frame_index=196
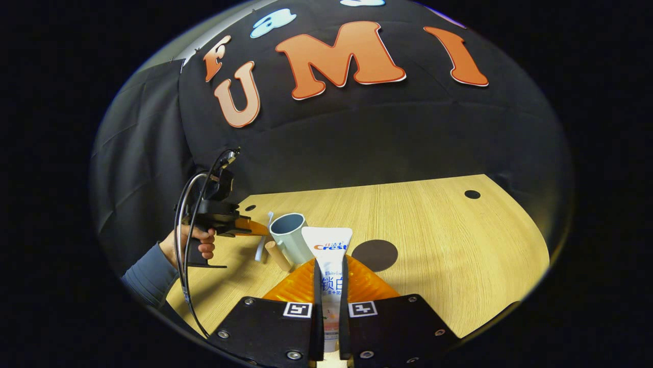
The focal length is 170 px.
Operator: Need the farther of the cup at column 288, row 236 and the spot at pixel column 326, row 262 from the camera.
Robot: cup at column 288, row 236
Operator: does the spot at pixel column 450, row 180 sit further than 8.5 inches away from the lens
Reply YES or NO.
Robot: YES
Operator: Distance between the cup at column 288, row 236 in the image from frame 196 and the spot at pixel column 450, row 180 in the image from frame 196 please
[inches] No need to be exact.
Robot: 21
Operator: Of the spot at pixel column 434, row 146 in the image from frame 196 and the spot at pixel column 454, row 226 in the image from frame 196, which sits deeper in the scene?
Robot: spot at pixel column 434, row 146 in the image from frame 196
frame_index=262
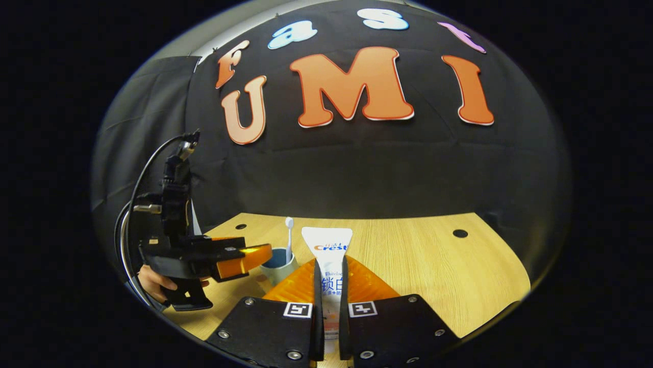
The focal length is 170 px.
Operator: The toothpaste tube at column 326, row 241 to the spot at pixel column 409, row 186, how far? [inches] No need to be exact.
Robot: 17
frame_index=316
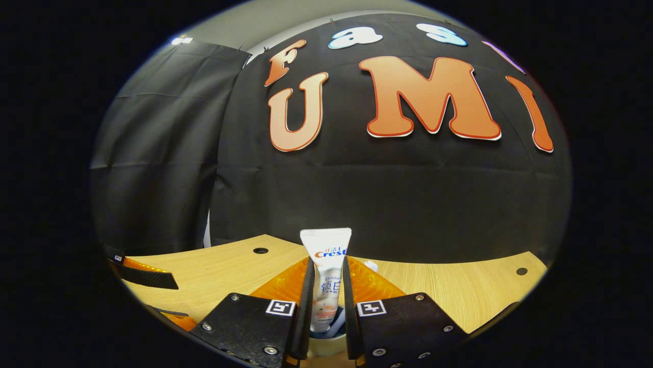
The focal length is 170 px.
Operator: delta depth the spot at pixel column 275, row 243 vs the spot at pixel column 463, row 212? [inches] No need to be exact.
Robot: 12
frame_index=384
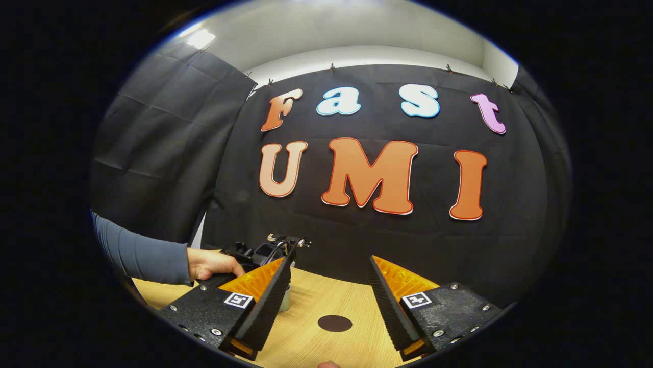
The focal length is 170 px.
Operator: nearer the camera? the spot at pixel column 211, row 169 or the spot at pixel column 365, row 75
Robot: spot at pixel column 365, row 75
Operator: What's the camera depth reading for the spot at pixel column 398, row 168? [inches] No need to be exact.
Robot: 24
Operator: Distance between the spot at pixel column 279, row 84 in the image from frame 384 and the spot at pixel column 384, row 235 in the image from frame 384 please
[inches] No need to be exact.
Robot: 52
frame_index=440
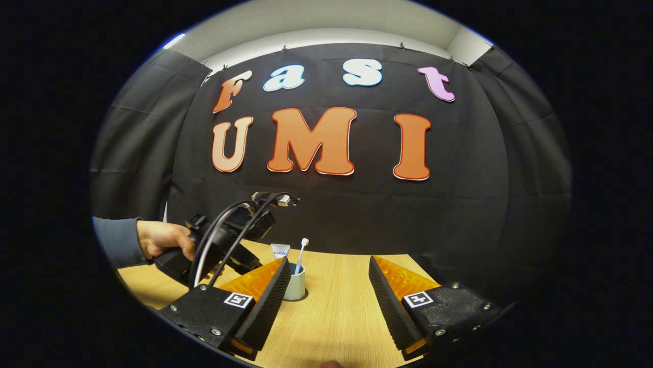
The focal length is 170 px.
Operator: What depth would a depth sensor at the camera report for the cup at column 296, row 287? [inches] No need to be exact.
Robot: 13
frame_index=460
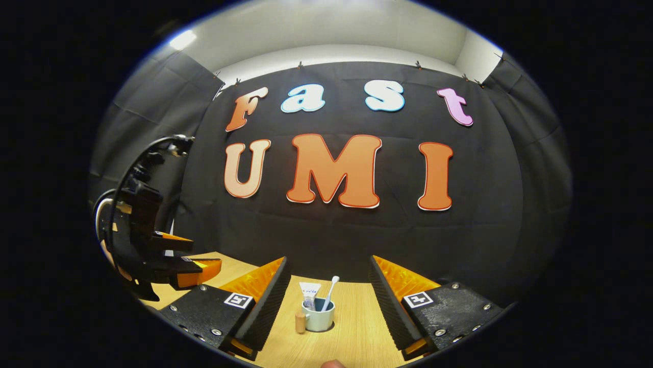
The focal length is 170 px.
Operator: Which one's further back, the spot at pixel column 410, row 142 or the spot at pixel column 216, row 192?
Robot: spot at pixel column 216, row 192
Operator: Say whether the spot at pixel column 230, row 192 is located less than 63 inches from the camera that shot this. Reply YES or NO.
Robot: YES
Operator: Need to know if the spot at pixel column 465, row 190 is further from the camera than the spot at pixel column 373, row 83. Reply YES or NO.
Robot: NO
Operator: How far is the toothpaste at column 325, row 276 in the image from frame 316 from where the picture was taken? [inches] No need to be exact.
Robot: 4
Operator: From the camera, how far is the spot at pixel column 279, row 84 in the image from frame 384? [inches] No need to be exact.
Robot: 38
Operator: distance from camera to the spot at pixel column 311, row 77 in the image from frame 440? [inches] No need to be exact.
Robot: 25
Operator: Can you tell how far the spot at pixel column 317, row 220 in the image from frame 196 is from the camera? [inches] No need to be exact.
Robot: 18
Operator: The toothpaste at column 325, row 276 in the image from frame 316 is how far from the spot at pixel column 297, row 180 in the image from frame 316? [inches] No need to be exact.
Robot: 19
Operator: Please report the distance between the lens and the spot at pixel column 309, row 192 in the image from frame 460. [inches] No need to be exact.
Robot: 26
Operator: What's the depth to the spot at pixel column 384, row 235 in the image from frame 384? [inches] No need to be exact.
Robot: 24
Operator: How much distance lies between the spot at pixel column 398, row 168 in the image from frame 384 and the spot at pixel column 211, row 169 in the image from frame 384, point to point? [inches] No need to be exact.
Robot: 42
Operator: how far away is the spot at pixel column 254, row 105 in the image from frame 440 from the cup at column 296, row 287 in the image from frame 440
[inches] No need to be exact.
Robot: 36
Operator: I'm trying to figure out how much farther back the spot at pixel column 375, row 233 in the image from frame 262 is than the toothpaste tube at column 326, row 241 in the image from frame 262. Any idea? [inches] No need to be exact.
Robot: 13
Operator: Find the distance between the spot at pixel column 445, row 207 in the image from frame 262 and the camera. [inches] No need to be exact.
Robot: 18
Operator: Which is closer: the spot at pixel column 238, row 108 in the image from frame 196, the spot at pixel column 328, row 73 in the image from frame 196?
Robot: spot at pixel column 328, row 73 in the image from frame 196
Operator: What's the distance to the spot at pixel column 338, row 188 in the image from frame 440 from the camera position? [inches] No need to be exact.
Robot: 26
